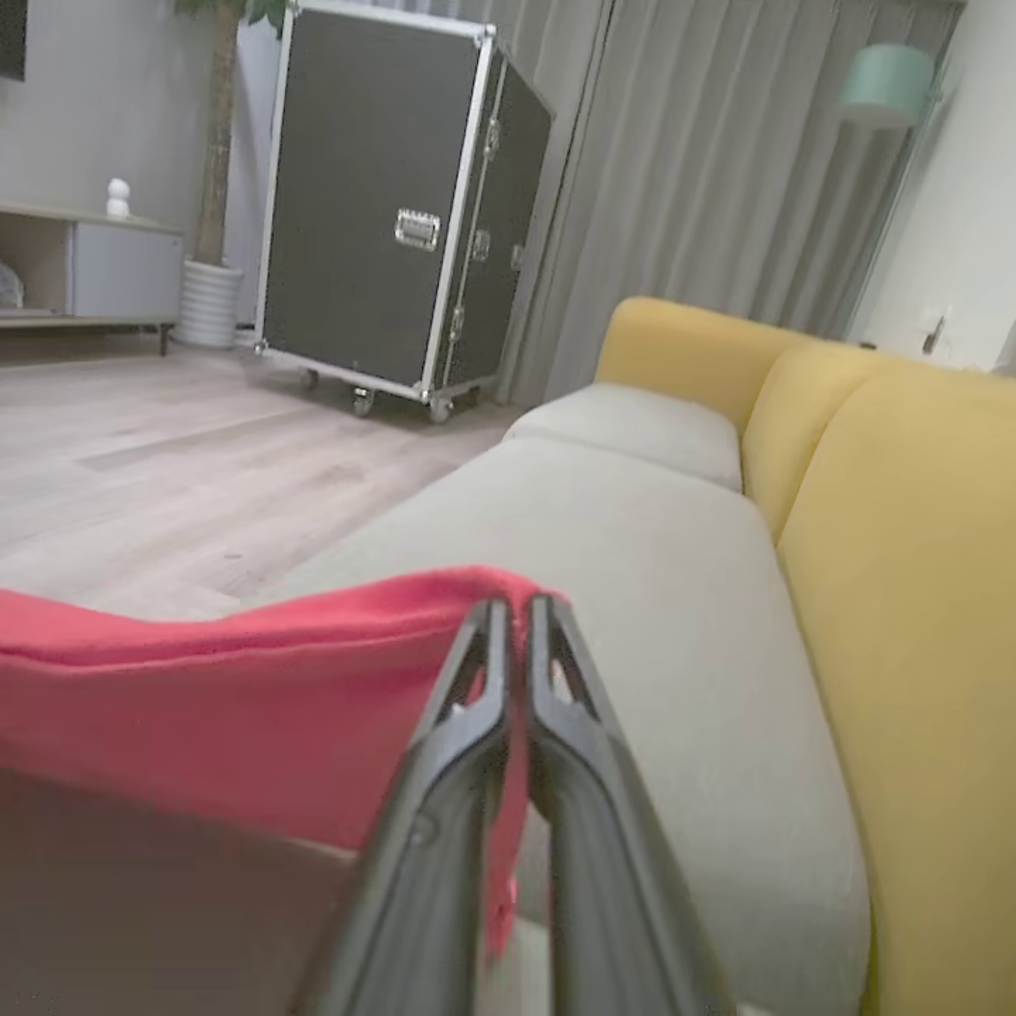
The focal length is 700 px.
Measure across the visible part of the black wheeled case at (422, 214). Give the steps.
Real size ≈ 103.4 cm
Endpoints: (270, 198), (528, 226)
Size in pixels = √((528 − 270)² + (226 − 198)²) = 260 px
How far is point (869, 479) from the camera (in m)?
0.923
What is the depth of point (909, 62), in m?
2.316
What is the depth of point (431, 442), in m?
2.527
